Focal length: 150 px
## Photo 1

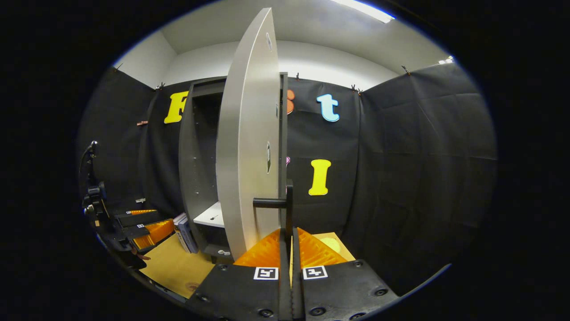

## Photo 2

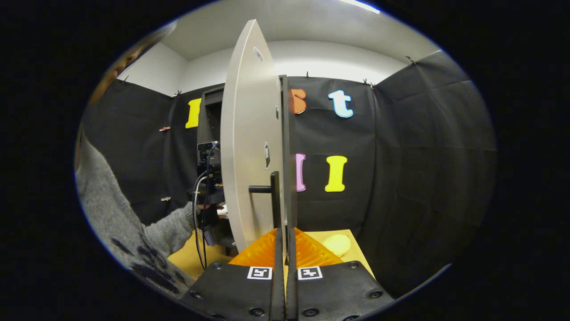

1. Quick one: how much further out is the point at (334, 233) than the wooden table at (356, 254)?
0.298 m
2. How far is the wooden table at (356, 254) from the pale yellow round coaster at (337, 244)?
0.140 m
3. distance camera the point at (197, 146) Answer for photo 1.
0.514 m
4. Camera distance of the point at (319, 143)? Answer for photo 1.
0.991 m
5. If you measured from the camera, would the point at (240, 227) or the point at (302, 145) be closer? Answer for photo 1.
the point at (240, 227)
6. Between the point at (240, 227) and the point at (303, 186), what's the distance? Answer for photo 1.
0.896 m
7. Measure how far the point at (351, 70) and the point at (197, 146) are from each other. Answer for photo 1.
1.527 m
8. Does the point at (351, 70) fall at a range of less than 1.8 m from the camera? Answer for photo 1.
yes
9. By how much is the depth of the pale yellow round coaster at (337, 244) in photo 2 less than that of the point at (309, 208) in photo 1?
0.445 m
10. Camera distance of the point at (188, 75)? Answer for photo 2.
0.987 m
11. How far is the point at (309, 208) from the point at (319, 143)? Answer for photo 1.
0.538 m
